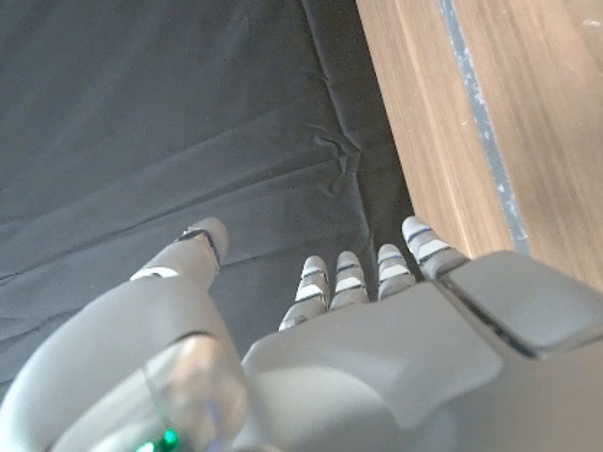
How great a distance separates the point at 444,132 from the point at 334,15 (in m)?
0.339

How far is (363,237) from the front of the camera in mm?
498

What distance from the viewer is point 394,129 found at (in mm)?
492

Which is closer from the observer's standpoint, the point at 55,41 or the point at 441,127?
the point at 441,127

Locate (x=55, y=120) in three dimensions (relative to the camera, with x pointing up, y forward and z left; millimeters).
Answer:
(182, 602, 463)

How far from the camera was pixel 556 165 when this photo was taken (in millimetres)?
179

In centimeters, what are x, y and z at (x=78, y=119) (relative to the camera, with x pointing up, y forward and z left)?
(18.2, 59.3, 41.2)

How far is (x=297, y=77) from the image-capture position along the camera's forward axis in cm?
53.2

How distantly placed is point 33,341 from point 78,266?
0.137 metres

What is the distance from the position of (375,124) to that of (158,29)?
16.95 inches

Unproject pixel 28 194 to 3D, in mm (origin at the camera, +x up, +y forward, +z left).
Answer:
(54, 585, 501)

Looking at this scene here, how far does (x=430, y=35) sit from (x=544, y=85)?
0.152 meters

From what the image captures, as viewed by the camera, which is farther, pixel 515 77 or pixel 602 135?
pixel 515 77

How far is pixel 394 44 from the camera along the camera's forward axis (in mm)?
397

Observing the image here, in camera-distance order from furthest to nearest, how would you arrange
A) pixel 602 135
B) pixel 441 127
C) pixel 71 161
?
pixel 71 161
pixel 441 127
pixel 602 135

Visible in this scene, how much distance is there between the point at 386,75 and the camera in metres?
0.458

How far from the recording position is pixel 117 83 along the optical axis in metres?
0.590

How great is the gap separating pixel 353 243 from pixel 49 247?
525 mm

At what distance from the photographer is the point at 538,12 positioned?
16.5cm

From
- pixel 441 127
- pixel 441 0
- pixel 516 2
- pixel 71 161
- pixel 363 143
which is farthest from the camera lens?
pixel 71 161

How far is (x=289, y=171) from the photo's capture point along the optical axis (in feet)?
1.684

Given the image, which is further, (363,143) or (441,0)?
(363,143)

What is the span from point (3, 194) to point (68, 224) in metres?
0.161
